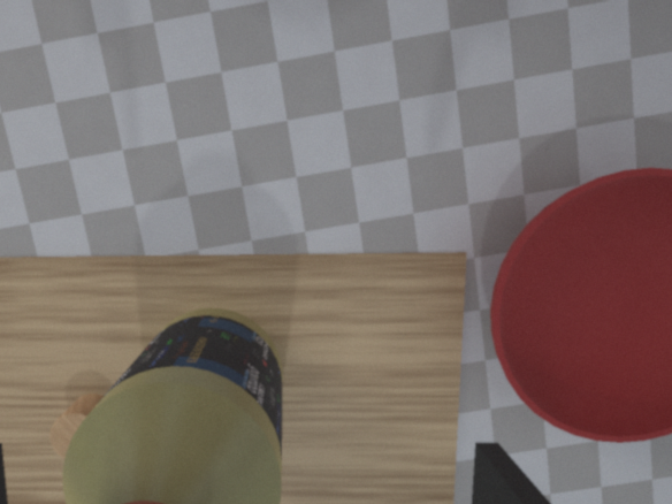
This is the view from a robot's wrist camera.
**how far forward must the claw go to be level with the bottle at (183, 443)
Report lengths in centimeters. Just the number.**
2.4

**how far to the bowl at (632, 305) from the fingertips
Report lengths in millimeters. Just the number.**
222

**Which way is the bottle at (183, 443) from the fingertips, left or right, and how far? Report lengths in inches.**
left by 0.7

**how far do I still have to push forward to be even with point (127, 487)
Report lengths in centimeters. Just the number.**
1.4

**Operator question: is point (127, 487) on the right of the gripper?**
No.

